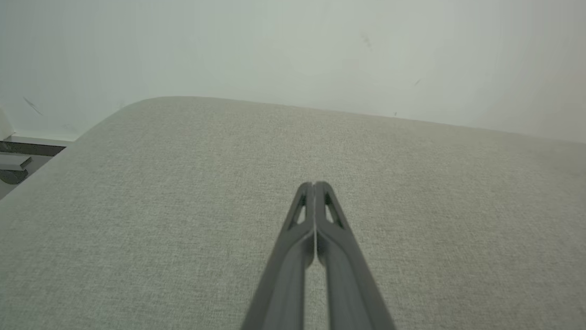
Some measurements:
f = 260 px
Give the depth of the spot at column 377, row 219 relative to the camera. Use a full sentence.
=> The distance between the lens and the spot at column 377, row 219 is 22.1 cm.
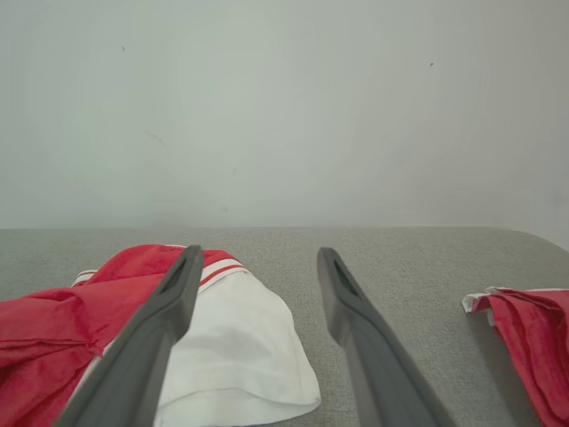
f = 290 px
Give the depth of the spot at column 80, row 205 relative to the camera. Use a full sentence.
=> The distance between the lens and the spot at column 80, row 205 is 67.0 cm.
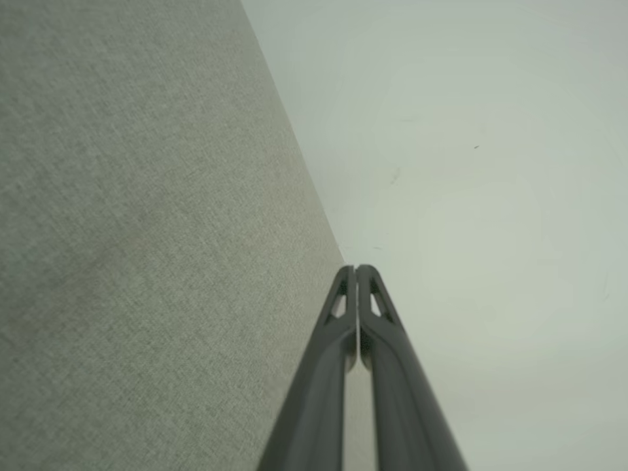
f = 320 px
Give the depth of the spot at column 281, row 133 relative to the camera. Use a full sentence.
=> The distance between the lens and the spot at column 281, row 133 is 35.7 cm.
